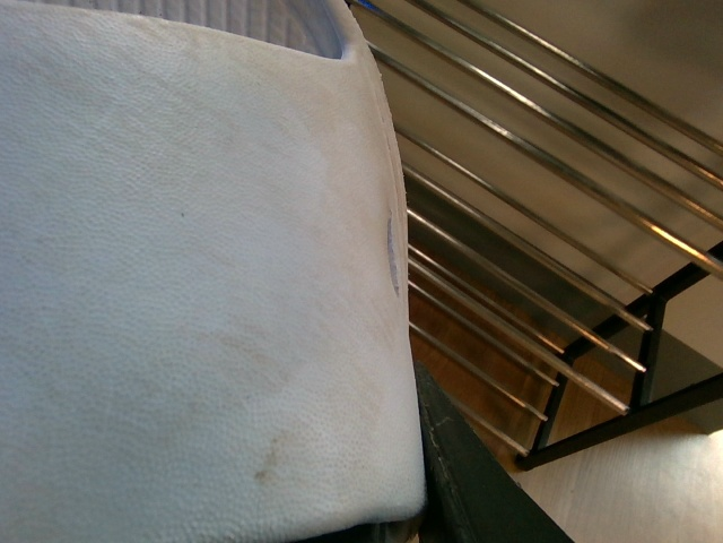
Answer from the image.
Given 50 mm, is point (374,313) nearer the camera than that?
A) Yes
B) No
B
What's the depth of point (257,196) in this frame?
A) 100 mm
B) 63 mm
B
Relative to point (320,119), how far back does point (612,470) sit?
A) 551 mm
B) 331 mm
A
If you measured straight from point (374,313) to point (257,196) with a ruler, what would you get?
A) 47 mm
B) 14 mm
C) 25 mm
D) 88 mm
C
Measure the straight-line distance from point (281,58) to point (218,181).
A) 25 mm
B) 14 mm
A
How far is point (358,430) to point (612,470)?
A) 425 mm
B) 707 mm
B
